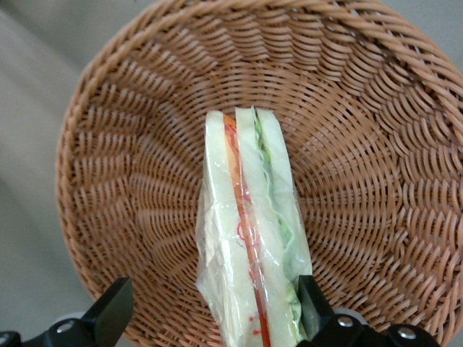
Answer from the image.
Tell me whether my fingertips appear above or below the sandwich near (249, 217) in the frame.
below
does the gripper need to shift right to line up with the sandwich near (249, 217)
yes
